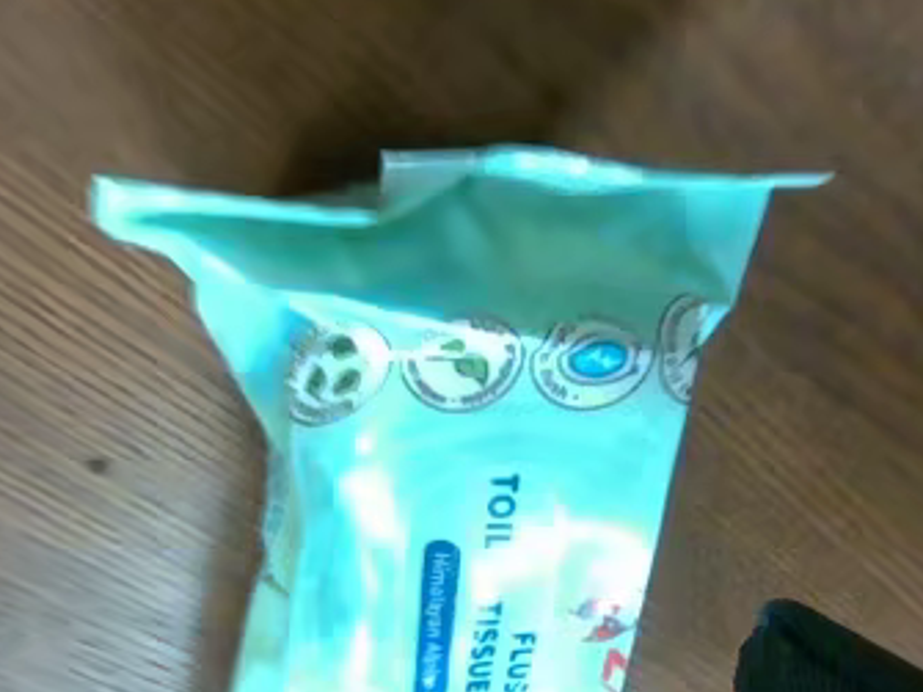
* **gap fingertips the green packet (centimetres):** 4.0
